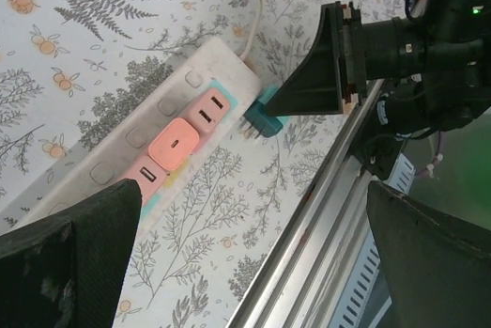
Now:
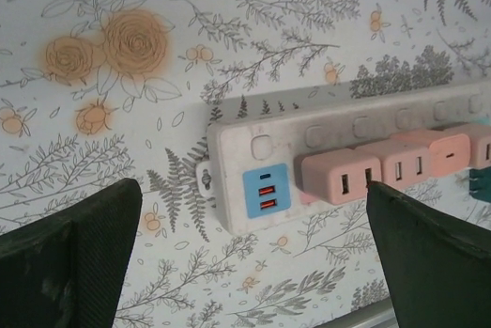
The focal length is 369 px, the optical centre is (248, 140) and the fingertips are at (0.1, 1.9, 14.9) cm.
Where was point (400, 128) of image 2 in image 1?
[139, 146]
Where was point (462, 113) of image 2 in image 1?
[188, 93]
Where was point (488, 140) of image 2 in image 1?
[197, 108]
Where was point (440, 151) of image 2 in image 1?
[163, 147]
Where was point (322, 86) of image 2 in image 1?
[54, 165]
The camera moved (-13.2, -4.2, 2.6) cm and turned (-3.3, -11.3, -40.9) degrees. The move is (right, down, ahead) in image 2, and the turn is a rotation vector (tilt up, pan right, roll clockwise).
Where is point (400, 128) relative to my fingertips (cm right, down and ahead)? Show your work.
Same point in image 1: (139, 146)
Lens distortion: small
With the camera's turn undone = (139, 146) rotated by (3.3, 11.3, 40.9) degrees = (237, 80)
Shift in x = 237 − 400 = -163 px
Pixels from centre = 237 − 248 = -11 px
Depth = (focal length × move right − pixels from centre × move ahead) / shift = (369 × (-13.2) − (-11) × 2.6) / (-163) = (-4870.8 − (-28.6)) / (-163) = -4842.2 / (-163) = 29.7 cm
Right of the camera = (x − centre x) × depth / focal length = (400 − 248) × 29.7 / 369 = 12.2 cm
Down from the camera = (y − centre y) × depth / focal length = (128 − 140) × 29.7 / 369 = -1.0 cm
Offset = (right, down, depth) − fingertips = (12.2, -1.0, 29.7) − (0.1, 1.9, 14.9) = (12.1, -2.9, 14.8) cm
Between the fingers? no
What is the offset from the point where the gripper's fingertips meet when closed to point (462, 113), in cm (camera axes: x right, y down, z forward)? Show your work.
Same point in image 1: (188, 93)
Lens distortion: small
With the camera's turn undone = (188, 93) rotated by (3.3, 11.3, 40.9) degrees = (308, 70)
Shift in x = 308 − 462 = -154 px
Pixels from centre = 308 − 248 = 60 px
Depth = (focal length × move right − pixels from centre × move ahead) / shift = (369 × (-13.2) − 60 × 2.6) / (-154) = (-4870.8 − 156) / (-154) = -5026.8 / (-154) = 32.6 cm
Right of the camera ≈ 19.0 cm
Down from the camera ≈ -2.5 cm
Offset = (right, down, depth) − fingertips = (19.0, -2.5, 32.6) − (0.1, 1.9, 14.9) = (18.9, -4.4, 17.7) cm
Between the fingers? no
